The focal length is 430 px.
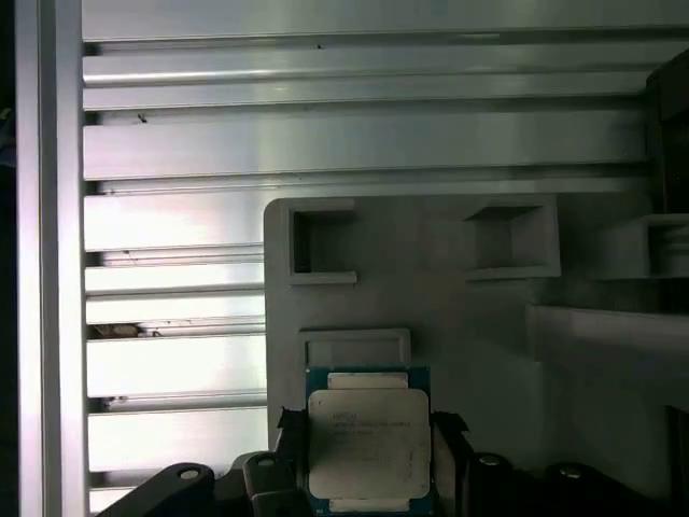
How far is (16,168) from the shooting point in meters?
0.237

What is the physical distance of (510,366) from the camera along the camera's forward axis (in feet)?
0.753

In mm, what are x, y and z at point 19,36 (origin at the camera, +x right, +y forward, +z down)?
(-181, 237, -128)

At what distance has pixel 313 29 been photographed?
243 mm

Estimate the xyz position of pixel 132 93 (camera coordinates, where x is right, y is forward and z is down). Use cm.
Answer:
(-11.8, 23.9, -9.7)

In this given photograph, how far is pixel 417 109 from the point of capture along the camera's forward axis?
0.242 m

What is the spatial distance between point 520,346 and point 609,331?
0.070 m

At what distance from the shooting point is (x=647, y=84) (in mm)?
236

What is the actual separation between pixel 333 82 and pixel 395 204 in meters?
0.079

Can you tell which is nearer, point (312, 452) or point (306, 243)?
point (312, 452)

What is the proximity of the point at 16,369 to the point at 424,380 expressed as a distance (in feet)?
0.749

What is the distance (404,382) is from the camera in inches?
6.12

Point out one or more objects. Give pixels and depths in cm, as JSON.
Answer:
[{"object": "grey fixture plate", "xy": [474, 324], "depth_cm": 23.0}, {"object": "cpu", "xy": [368, 446], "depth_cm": 14.9}]

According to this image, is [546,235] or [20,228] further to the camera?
[20,228]

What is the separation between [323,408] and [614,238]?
167 millimetres

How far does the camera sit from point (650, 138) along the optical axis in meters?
0.236

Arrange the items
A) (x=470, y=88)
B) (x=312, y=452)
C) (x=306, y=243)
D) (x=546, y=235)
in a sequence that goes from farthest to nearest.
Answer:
1. (x=470, y=88)
2. (x=306, y=243)
3. (x=546, y=235)
4. (x=312, y=452)

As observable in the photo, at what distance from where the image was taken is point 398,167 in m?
0.240
